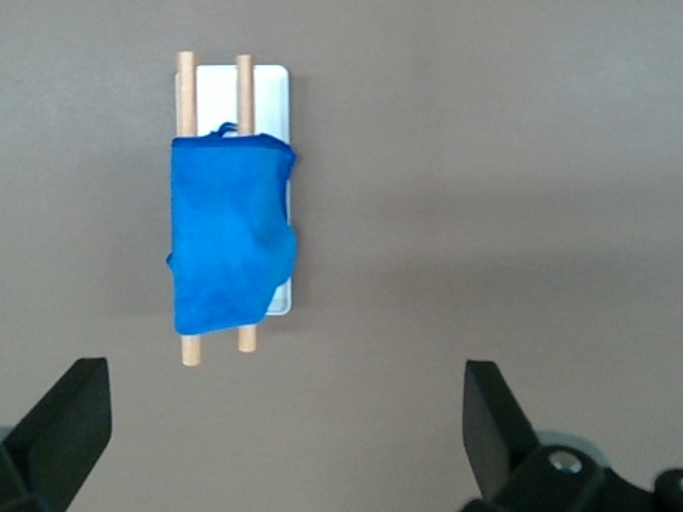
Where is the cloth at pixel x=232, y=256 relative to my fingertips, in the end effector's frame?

left 6.2 centimeters; down 3.2 centimeters; forward 30.2 centimeters

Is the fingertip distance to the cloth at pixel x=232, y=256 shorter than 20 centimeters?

no

